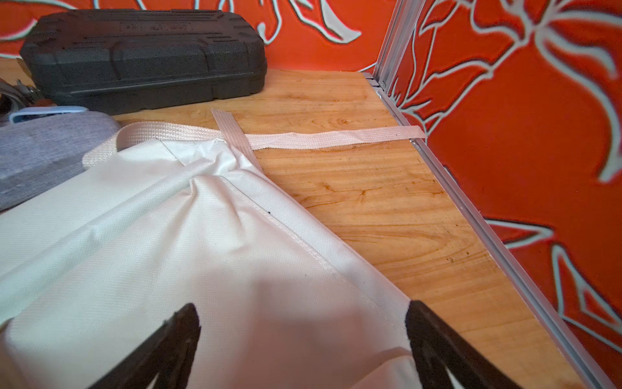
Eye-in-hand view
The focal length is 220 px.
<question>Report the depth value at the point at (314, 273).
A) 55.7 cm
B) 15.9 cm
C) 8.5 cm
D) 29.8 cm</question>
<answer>B)</answer>
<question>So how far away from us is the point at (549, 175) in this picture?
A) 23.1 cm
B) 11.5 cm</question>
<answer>A)</answer>
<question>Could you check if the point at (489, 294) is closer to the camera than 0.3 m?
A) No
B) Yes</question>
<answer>B)</answer>
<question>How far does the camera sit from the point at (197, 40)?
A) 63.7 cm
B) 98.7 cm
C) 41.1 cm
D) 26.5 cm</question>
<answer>D)</answer>
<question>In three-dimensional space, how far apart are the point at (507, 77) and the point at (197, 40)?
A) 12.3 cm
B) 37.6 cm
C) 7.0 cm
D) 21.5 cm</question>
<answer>B)</answer>
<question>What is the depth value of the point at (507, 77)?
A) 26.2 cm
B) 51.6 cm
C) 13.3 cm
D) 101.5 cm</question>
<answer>A)</answer>
